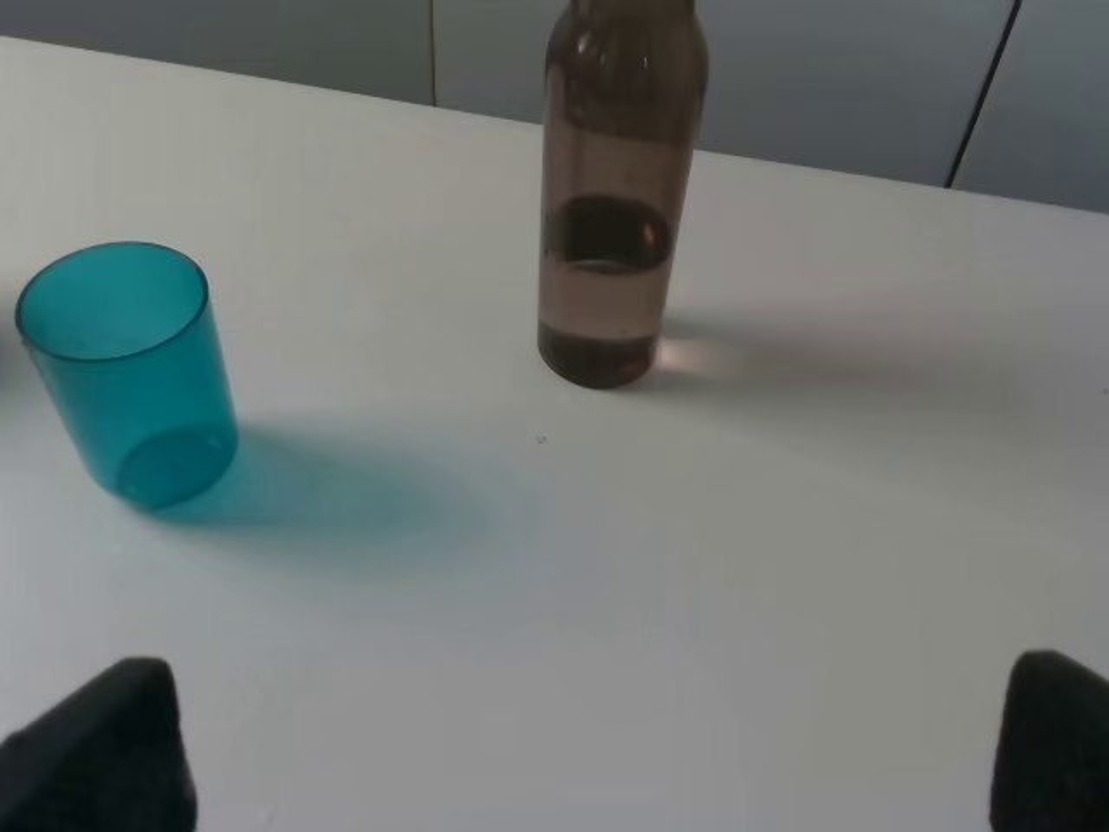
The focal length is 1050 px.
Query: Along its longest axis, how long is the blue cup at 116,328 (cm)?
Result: 10.9 centimeters
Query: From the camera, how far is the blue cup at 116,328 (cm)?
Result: 43.8 centimeters
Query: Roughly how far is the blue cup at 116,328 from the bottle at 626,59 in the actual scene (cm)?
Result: 23.2 centimeters
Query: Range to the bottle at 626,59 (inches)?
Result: 15.4 inches
